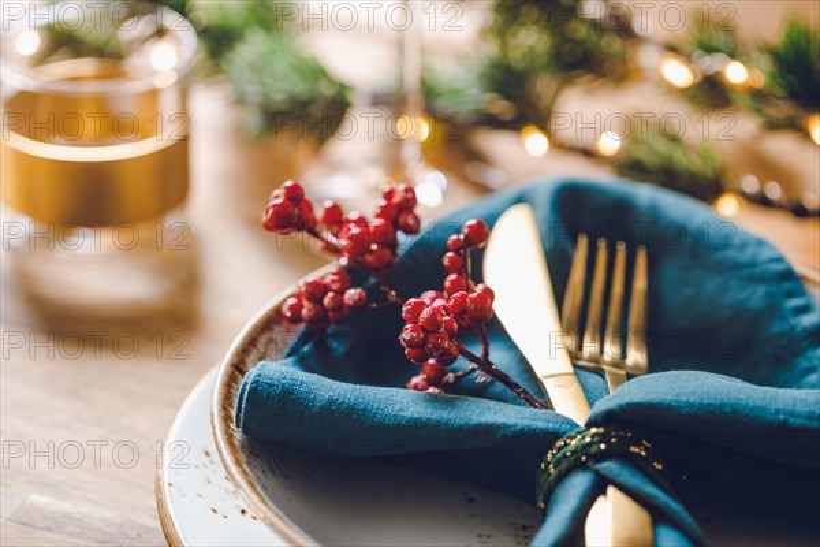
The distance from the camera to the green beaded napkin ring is 0.57 m.
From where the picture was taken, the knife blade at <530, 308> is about 0.66 m away.
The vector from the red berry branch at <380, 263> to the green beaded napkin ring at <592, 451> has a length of 0.14 m.
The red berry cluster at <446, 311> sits 0.61 m from the camera.
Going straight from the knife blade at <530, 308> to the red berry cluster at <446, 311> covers 0.06 m.
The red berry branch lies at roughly 0.67 m from the camera.
